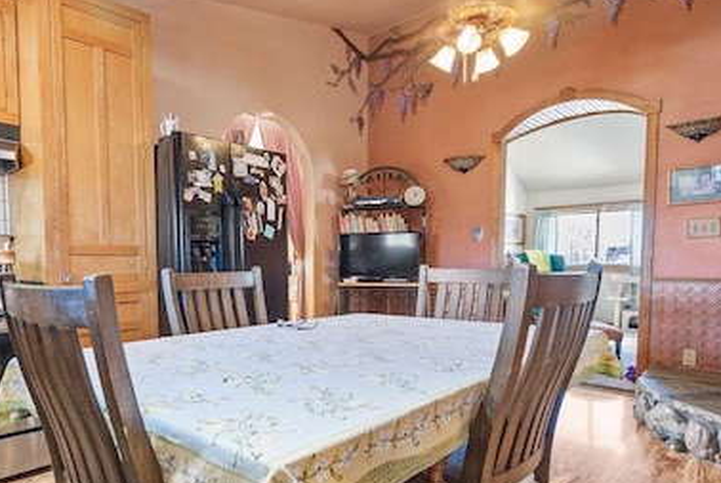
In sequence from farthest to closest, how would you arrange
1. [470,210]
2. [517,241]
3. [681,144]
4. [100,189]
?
1. [517,241]
2. [470,210]
3. [681,144]
4. [100,189]

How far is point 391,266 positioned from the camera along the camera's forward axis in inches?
183

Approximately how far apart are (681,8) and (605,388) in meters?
2.72

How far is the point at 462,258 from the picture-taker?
4753 mm

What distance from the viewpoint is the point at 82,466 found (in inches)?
33.8

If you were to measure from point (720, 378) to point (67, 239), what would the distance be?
3.97 m

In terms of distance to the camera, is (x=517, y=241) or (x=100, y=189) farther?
(x=517, y=241)

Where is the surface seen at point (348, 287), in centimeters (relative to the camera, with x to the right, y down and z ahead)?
(-16, 46, 477)

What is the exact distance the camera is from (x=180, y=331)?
5.63 feet

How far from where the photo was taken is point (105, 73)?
2534 mm

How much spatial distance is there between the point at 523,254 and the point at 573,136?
2.86m

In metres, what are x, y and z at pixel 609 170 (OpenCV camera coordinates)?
(3.67, -1.01, 8.60)

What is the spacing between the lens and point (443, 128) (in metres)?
4.92

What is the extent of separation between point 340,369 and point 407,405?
307mm

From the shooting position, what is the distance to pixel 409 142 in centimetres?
509

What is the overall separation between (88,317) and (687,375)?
3866 millimetres

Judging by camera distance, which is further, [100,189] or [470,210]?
[470,210]

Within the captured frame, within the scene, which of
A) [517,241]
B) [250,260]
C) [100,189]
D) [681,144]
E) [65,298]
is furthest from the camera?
[517,241]

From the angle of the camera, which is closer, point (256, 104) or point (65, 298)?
point (65, 298)

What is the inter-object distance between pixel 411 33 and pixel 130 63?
298 centimetres

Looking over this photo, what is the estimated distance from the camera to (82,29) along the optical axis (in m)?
2.45

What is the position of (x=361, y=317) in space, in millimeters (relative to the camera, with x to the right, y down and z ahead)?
(-14, 342, 2174)

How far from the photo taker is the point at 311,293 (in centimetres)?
466
